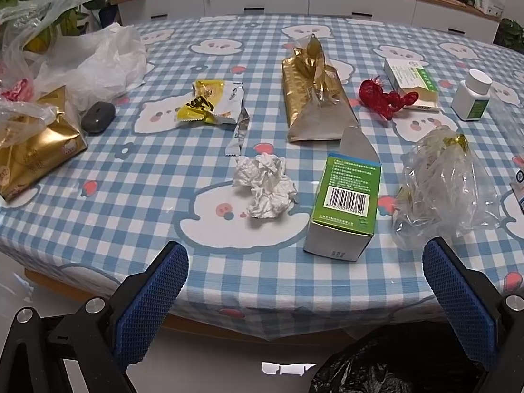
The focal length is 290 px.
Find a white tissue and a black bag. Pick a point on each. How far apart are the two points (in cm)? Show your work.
White tissue: pixel (263, 172), depth ~ 25.6 cm
Black bag: pixel (371, 392), depth ~ 36.9 cm
Offset across the image ~ 40.0 cm
Depth offset = 36.9 - 25.6 = 11.3 cm
Distance = sqrt(offset across the image**2 + depth offset**2) = sqrt(40.0**2 + 11.3**2) = 41.6 cm
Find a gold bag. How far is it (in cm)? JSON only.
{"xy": [318, 110], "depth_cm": 28.7}
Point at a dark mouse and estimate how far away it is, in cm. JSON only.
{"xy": [99, 117], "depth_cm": 32.2}
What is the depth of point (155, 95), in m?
0.386
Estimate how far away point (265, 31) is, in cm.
54.2
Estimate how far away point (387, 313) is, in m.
0.226
